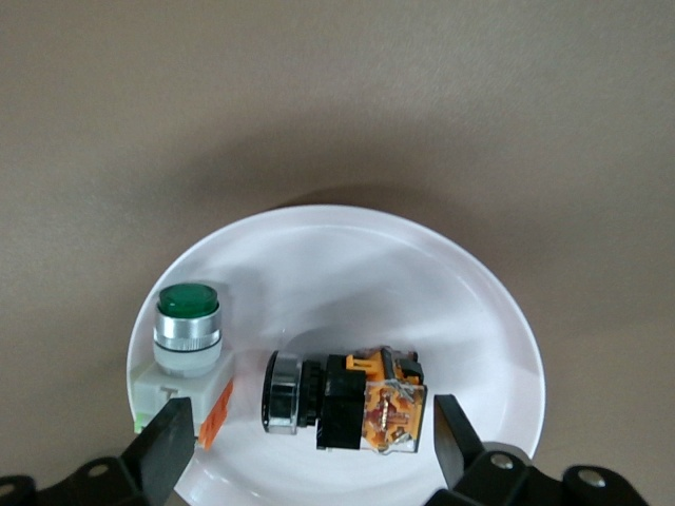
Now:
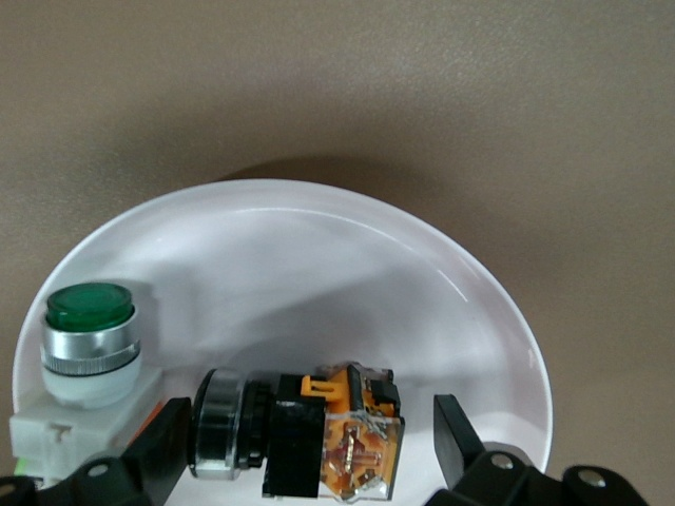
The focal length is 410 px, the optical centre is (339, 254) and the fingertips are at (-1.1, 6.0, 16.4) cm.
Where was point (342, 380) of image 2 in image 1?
[377, 359]
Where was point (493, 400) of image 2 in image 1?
[494, 367]
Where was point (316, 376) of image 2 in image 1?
[357, 356]
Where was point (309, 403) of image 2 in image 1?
[353, 375]
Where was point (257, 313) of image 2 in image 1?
[310, 306]
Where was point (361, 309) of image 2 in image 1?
[390, 302]
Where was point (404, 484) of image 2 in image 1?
[426, 441]
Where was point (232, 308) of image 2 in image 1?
[290, 303]
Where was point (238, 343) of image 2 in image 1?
[295, 329]
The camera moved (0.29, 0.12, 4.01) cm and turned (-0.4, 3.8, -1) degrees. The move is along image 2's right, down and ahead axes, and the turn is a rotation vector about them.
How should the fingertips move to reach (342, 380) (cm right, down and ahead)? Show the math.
Same point in image 1: (377, 359)
Lens distortion: small
Corrected for the turn = (377, 359) rotated by (0.4, -3.8, 1) degrees = (348, 356)
Shift in y = 356 − 380 = -24 px
Pixels from centre = 356 − 254 = 102 px
Depth = (focal length × move down − pixels from centre × move ahead) / shift = (410 × 0.12 − 102 × 4.01) / (-24) = (49.2 − 409.02) / (-24) = -359.82 / (-24) = 15.0 cm
Right of the camera = (x − centre x) × depth / focal length = (342 − 339) × 15.0 / 410 = 0.1 cm
Down from the camera = (y − centre y) × depth / focal length = (380 − 254) × 15.0 / 410 = 4.6 cm
From the fingertips = (right, down, depth) − fingertips = (0.1, 4.6, 15.0) − (-1.1, 6.0, 16.4) = (1.2, -1.4, -1.4) cm
Would closing now pinch that exact spot? maybe
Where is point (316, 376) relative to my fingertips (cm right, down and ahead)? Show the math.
Same point in image 1: (357, 356)
Lens distortion: small
Corrected for the turn = (357, 356) rotated by (0.4, -3.8, 1) degrees = (328, 353)
Shift in y = 353 − 376 = -23 px
Pixels from centre = 353 − 254 = 99 px
Depth = (focal length × move down − pixels from centre × move ahead) / shift = (410 × 0.12 − 99 × 4.01) / (-23) = (49.2 − 396.99) / (-23) = -347.79 / (-23) = 15.1 cm
Right of the camera = (x − centre x) × depth / focal length = (316 − 339) × 15.1 / 410 = -0.8 cm
Down from the camera = (y − centre y) × depth / focal length = (376 − 254) × 15.1 / 410 = 4.5 cm
From the fingertips = (right, down, depth) − fingertips = (-0.8, 4.5, 15.1) − (-1.1, 6.0, 16.4) = (0.3, -1.5, -1.3) cm
Would closing now pinch that exact spot? maybe
